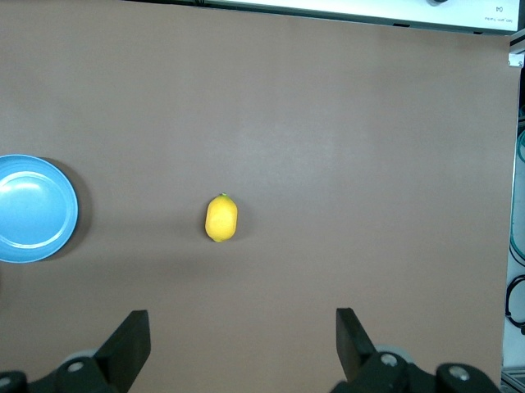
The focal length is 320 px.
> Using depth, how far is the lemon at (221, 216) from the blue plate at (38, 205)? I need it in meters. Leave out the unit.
0.346
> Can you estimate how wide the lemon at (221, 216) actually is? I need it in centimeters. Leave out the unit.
5.4
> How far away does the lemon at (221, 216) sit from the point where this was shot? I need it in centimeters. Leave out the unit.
57.9
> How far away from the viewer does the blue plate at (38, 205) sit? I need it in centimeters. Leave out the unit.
59.0
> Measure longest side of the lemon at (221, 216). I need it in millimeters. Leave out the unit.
93
